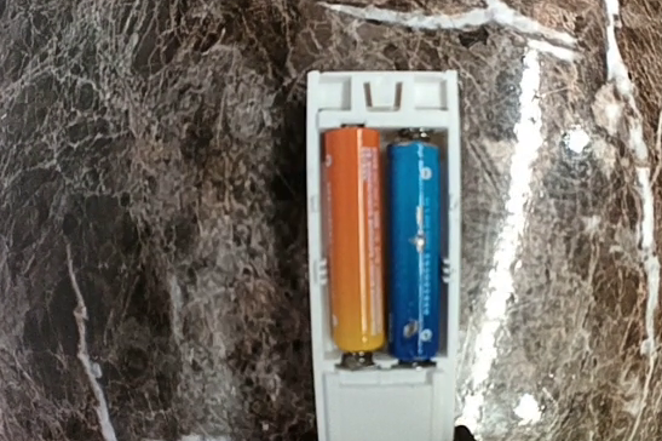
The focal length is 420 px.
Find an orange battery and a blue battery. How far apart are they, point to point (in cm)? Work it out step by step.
Orange battery: pixel (353, 242), depth ≈ 7.4 cm
Blue battery: pixel (415, 251), depth ≈ 7.6 cm
Difference across the image ≈ 1.1 cm
Depth difference = 7.6 − 7.4 = 0.2 cm
Total distance = √(difference across the image² + depth difference²) = √(1.1² + 0.2²) = 1.1 cm
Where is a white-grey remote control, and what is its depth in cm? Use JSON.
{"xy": [385, 430], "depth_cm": 7.8}
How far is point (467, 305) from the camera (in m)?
0.10
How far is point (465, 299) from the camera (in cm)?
10.3
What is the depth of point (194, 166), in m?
0.10
